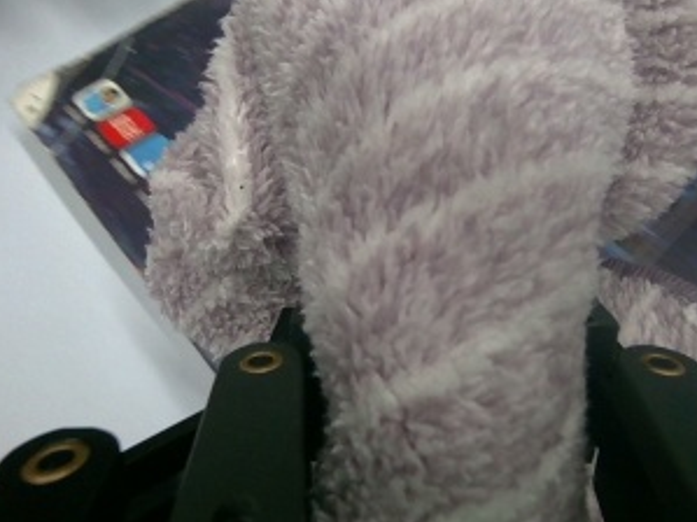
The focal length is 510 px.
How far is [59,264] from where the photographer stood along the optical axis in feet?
0.47

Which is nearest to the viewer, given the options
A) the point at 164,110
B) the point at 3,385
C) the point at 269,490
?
the point at 269,490

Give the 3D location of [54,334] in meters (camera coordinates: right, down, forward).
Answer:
(-0.074, 0.019, 0.133)

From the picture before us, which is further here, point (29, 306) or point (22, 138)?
point (22, 138)

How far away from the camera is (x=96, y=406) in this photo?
0.12 m

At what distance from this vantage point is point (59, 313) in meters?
0.14

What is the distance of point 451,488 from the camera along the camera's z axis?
0.06 metres

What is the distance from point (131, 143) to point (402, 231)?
11.5 centimetres

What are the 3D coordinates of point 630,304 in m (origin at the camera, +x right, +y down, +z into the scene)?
(0.056, 0.009, 0.096)

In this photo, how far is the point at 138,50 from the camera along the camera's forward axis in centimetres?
16.9

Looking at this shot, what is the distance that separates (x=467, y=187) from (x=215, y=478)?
4.2cm

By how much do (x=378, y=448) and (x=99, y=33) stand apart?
0.19 meters

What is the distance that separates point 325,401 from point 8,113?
16.5cm

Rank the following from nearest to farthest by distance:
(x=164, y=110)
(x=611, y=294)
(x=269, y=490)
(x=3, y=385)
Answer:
1. (x=269, y=490)
2. (x=611, y=294)
3. (x=3, y=385)
4. (x=164, y=110)

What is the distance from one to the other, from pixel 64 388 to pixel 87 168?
0.197 ft

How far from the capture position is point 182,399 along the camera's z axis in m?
0.12

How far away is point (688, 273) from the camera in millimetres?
114

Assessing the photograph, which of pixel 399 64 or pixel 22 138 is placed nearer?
pixel 399 64

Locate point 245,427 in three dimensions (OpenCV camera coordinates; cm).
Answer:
(-1.2, 1.9, 5.9)

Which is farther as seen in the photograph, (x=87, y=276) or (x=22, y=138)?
(x=22, y=138)

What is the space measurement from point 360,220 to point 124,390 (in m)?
0.09

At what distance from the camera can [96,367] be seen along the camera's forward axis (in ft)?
0.42

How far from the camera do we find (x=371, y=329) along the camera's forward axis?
0.06 m
